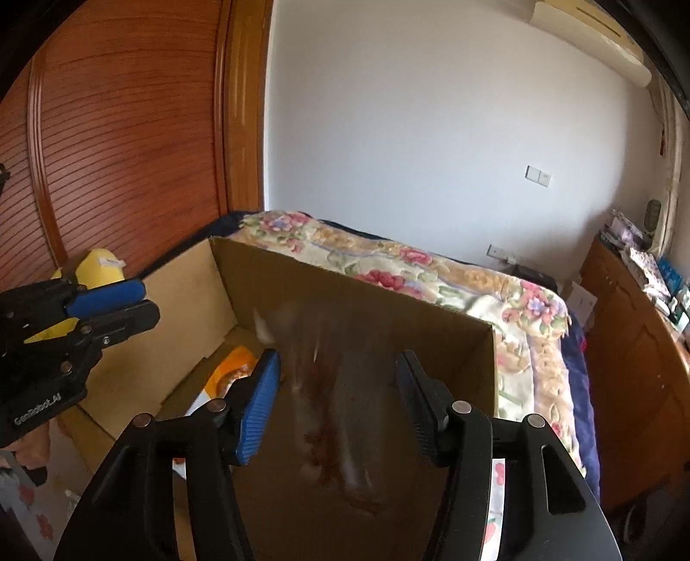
Q1. Quick one: depth of the point at column 246, row 236 in cm?
A1. 92.3

Q2. Can you estimate how far the point at column 246, row 236 is from the point at column 283, row 84 in cm?
A2. 132.7

Q3. What depth would a depth sensor at the camera report for the point at column 283, row 84 in cm?
A3. 143.7

Q4. Give me the range from the camera to the point at column 229, row 414. Give it in cm.
A4. 7.2

Q5. Which one is closer up, the point at column 445, row 406 or the point at column 246, row 498?
A5. point at column 445, row 406

Q6. Would the point at column 371, row 306 be farther from the viewpoint than the point at column 264, row 147? Return a boolean.
A6. False

